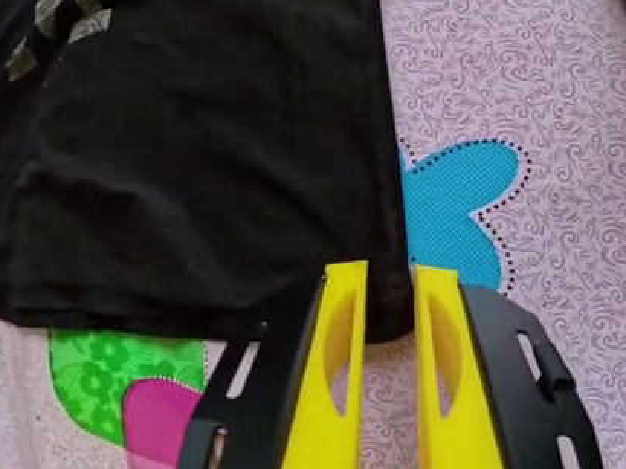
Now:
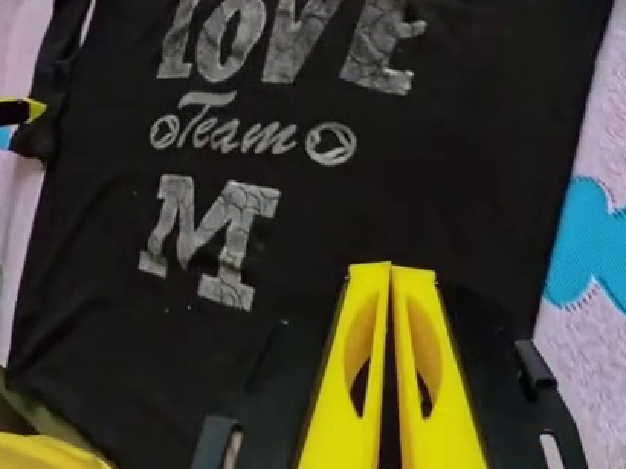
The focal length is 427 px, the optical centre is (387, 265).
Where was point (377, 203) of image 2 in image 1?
[161, 206]
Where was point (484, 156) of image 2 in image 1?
[254, 130]
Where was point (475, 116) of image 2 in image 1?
[243, 87]
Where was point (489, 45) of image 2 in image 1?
[255, 2]
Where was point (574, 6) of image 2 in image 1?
out of view
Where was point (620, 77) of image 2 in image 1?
out of view
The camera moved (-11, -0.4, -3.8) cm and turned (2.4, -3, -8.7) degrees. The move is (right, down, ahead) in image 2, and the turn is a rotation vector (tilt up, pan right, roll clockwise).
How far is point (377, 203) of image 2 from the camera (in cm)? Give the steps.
Same point in image 1: (161, 206)
Lens distortion: too large to triangulate
Depth by eye: about 27.8 cm
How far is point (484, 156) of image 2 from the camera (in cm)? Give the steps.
Same point in image 1: (254, 130)
Lens distortion: too large to triangulate
Depth by eye: about 26.0 cm
